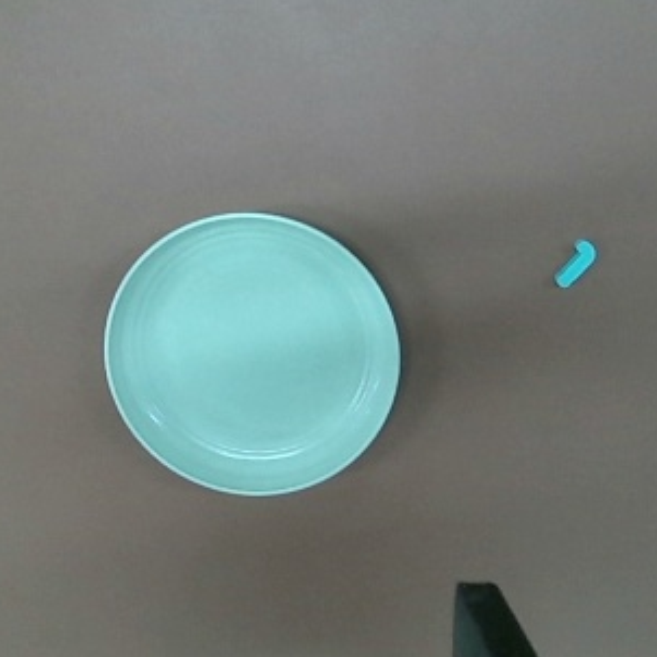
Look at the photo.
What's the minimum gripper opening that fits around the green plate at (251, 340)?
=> Roughly 19.7 cm.
